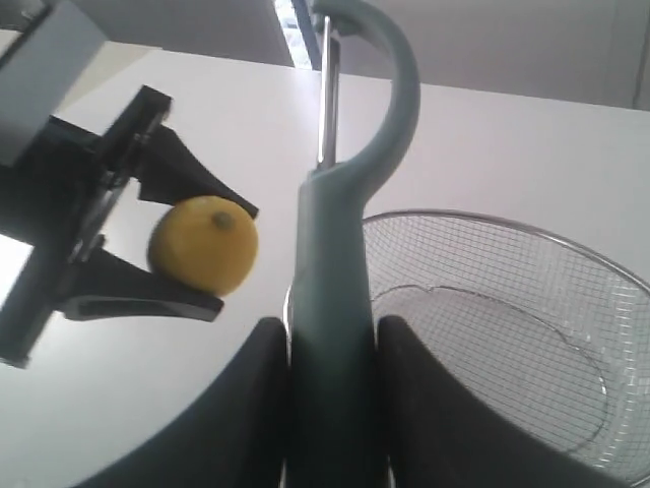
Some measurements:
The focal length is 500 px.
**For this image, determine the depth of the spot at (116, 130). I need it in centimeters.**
28.1 cm

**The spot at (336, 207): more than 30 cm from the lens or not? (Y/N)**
N

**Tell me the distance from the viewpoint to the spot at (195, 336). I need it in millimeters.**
527 mm

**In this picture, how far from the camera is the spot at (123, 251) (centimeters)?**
65.2 cm

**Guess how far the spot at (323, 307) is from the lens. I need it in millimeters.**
105 mm

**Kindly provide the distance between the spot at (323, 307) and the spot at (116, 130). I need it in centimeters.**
22.1 cm

